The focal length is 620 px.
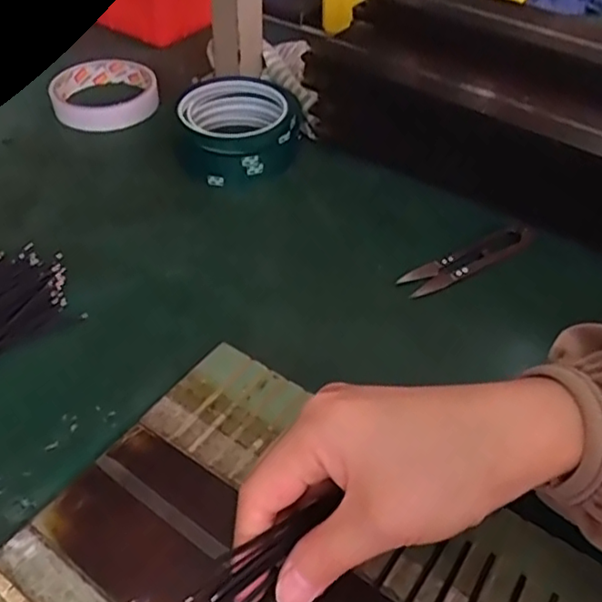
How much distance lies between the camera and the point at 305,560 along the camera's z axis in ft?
0.773

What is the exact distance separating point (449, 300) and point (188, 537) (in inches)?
8.02

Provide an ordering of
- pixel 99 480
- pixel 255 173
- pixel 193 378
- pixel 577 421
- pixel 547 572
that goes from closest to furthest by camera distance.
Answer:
pixel 577 421 → pixel 547 572 → pixel 99 480 → pixel 193 378 → pixel 255 173

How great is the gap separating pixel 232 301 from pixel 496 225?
18.5 centimetres

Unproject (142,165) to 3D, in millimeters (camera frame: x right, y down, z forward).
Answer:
(-121, -104, 477)

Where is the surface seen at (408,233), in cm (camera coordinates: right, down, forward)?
(7.2, -4.5, 41.7)

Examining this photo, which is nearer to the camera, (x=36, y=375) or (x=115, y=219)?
(x=36, y=375)

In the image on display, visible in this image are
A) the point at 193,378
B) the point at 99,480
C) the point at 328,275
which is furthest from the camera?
the point at 328,275

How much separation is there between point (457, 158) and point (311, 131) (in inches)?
5.15

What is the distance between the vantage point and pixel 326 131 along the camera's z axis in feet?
1.578

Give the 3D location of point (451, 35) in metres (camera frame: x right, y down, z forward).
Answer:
(0.104, -0.183, 0.429)

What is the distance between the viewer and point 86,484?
28.9cm

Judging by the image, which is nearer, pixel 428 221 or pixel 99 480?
pixel 99 480

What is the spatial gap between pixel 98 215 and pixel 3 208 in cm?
7.0

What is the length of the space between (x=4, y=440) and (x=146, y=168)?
238 millimetres

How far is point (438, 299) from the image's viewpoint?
0.380m

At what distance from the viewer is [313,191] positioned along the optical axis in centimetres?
45.4

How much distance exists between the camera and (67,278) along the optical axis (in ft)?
1.253

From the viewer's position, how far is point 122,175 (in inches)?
18.45

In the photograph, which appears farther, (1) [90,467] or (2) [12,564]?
(1) [90,467]

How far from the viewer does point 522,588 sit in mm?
256

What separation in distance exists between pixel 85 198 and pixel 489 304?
11.33 inches

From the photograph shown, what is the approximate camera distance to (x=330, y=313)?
380 millimetres
